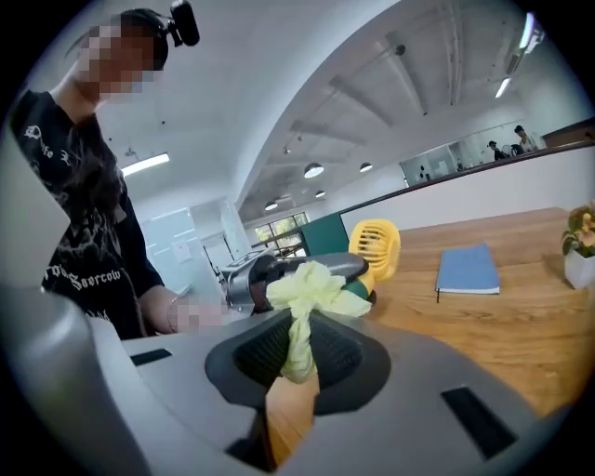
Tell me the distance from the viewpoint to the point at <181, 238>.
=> 8.8 ft
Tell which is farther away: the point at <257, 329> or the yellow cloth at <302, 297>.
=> the yellow cloth at <302, 297>
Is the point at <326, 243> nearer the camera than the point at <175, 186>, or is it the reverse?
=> the point at <326, 243>
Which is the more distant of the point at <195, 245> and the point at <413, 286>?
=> the point at <195, 245>
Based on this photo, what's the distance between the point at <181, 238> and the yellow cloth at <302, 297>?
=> 12.3 ft
